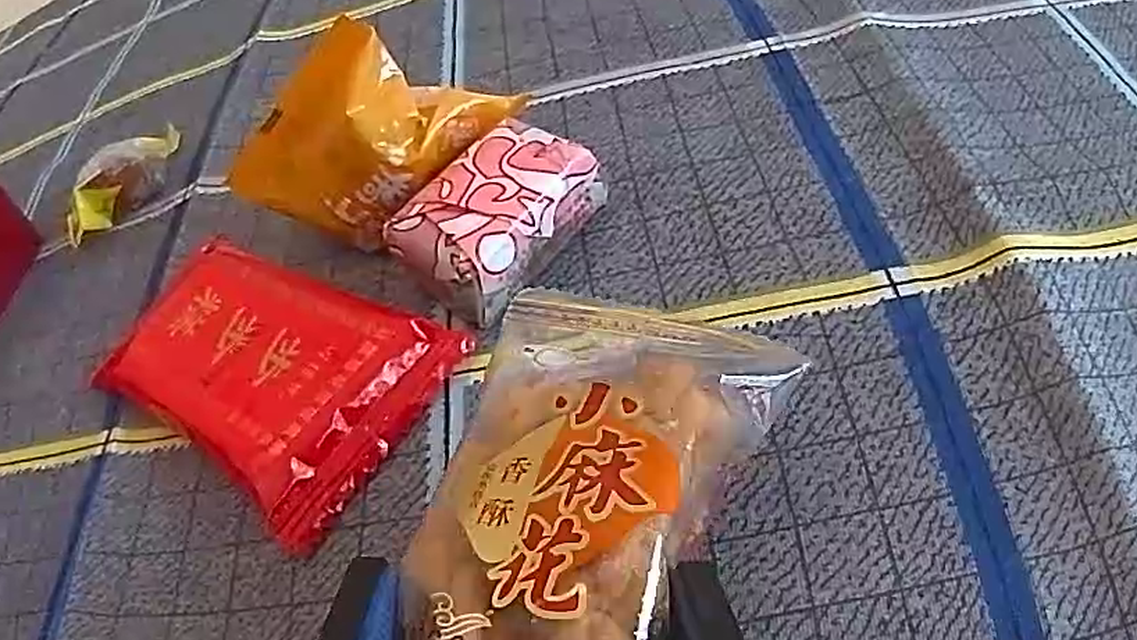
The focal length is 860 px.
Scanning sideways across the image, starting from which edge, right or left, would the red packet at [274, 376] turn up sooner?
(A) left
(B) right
A
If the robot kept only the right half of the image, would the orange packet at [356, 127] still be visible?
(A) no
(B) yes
A
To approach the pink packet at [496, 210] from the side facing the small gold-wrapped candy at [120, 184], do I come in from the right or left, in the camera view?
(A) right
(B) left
B
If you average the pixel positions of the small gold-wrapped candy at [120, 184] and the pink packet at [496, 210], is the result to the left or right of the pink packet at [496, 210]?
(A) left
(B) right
A
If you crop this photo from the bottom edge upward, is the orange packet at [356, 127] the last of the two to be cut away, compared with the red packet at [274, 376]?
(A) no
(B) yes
B
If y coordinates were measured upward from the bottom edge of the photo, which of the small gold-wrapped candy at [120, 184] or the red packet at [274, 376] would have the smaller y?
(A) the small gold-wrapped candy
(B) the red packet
B
